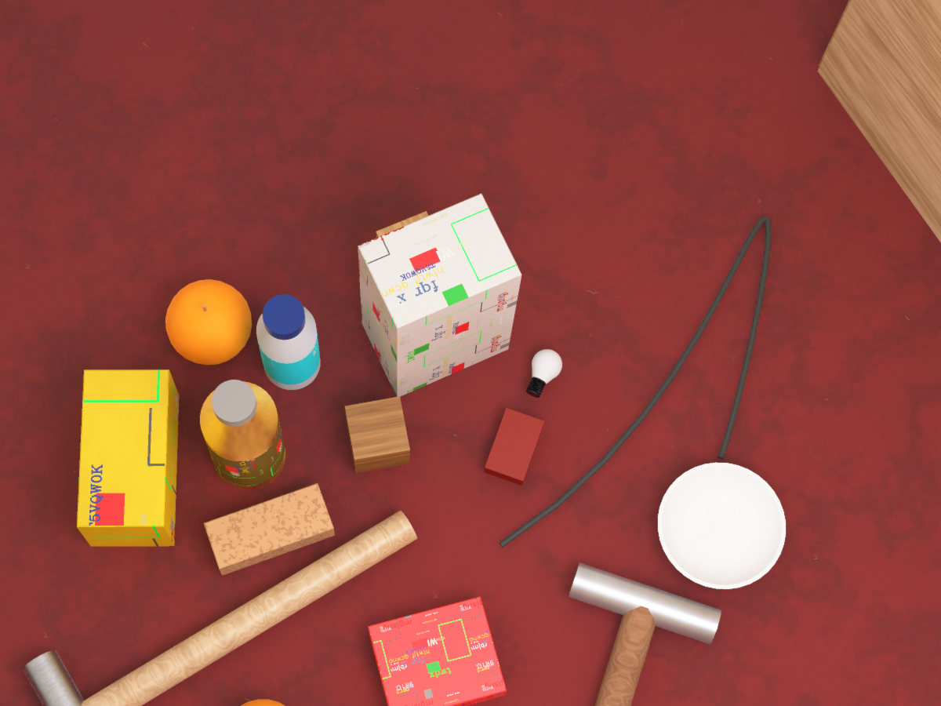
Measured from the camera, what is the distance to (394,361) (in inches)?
57.86

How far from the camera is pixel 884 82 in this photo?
154.2 cm

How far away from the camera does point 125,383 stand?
1470 millimetres

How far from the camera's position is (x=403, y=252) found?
54.83 inches

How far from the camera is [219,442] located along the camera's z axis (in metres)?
1.413

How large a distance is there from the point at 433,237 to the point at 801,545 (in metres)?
0.379

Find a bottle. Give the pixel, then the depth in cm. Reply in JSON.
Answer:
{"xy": [243, 434], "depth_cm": 140.4}

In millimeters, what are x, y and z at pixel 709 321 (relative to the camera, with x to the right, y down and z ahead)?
(186, -25, 1572)

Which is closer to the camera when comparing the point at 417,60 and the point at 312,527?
the point at 312,527

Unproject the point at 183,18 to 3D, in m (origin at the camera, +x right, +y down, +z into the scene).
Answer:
(-0.232, -0.270, 1.634)

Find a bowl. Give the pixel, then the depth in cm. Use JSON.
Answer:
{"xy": [721, 525], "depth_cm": 152.4}

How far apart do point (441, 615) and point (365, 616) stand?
0.062 m

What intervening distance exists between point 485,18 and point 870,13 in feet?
1.046

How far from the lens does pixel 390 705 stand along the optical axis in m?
1.454

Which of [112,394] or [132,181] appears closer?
[112,394]

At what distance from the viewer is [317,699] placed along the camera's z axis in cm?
148.0

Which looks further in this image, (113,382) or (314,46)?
(314,46)

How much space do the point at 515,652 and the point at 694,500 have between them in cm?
17.8

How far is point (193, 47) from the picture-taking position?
5.337 feet
